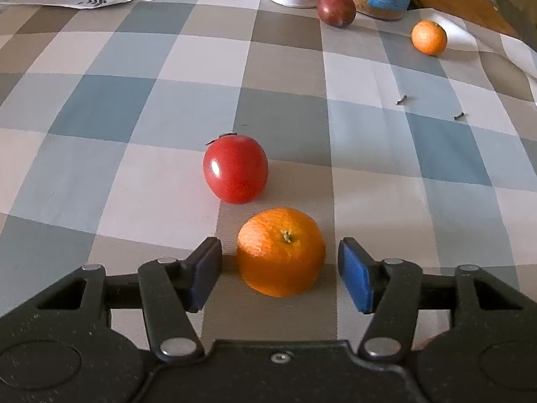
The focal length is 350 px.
Prompt: Is the width of the tomato at (233,164) greater than 7 centimeters? Write 1 for yes and 0 for no.
Response: 0

Prompt: Getting the shiny red fruit at (337,9) to the tomato at (233,164) means moving it which way on screen, right or left?
Response: left

Prompt: Is a gripper opening of 1.8 centimeters too small to fit around the large orange at (280,256)? Write 1 for yes and 0 for no.
Response: 1

Prompt: which way does the tomato at (233,164) move in the image to get to the large orange at (280,256), up or down?
Response: down

Prompt: what's the camera-frame offset from the shiny red fruit at (337,9) to the large orange at (280,256) (left/right, up/down, forward/back)?
Response: left 5.4 centimeters / down 18.7 centimeters / back 17.2 centimeters

Prompt: Is the shiny red fruit at (337,9) at a smaller or larger distance from the camera than the tomato at (233,164)? Say closer or farther.
Response: farther

